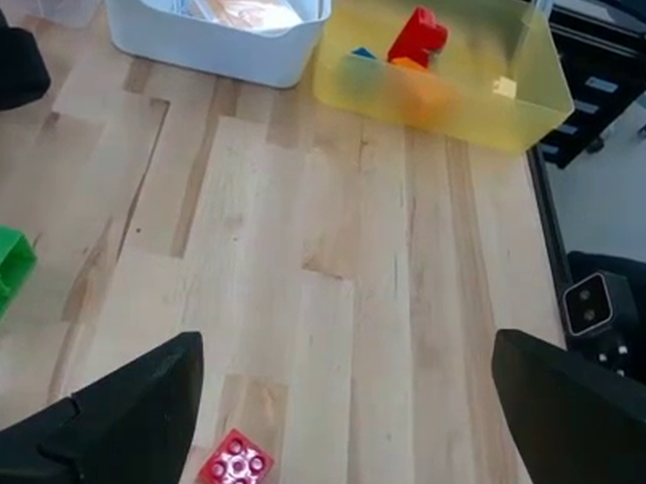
Compare the depth of the spot at (208, 395) and the spot at (232, 19); which is closer to the camera?
Answer:
The spot at (208, 395).
does the camera sit more than 1 metre from the spot at (603, 234)
(Y/N)
Answer:
Y.
Estimate the true distance between the spot at (243, 259) and the spot at (414, 63). Roughly is fine.
Answer:
0.30 metres.
Compared with the spot at (301, 200), is the spot at (350, 3) closer to the camera? (Y/N)
Answer:
N.
How far is it from the spot at (232, 19) over to the spot at (208, 395)? Roughly is fine.
Answer:
0.34 metres.
i need the depth for the spot at (414, 63)
Roughly is fine.
Answer:
0.54 metres.
